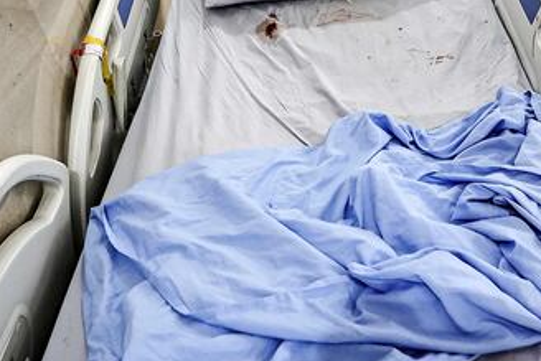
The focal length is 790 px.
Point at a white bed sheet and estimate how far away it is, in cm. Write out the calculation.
Pixel: (314, 66)
Opposite edges: (139, 106), (502, 27)
Apparent span = √((502 − 139)² + (106 − 27)²) = 371 px
Real span ≈ 82.5 cm
Distance = focal length × real span / apparent span = 790 × 82.5 / 371 = 175.7 cm
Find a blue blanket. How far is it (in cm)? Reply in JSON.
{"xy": [337, 277], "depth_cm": 109.9}
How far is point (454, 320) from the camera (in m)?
1.03
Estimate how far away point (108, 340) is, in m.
1.06
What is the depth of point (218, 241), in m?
1.18
